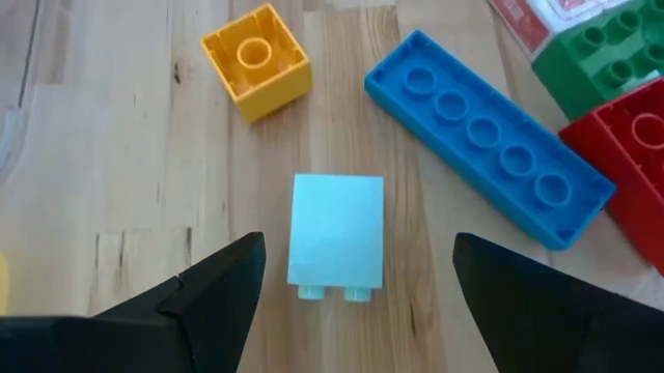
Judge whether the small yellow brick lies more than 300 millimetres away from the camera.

No.

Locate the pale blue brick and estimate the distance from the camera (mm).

(x=337, y=237), 115 millimetres

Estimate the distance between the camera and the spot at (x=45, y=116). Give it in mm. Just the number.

145

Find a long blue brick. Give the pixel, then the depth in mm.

(x=486, y=152), 128 millimetres

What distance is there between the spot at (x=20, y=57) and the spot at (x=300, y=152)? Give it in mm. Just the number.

138

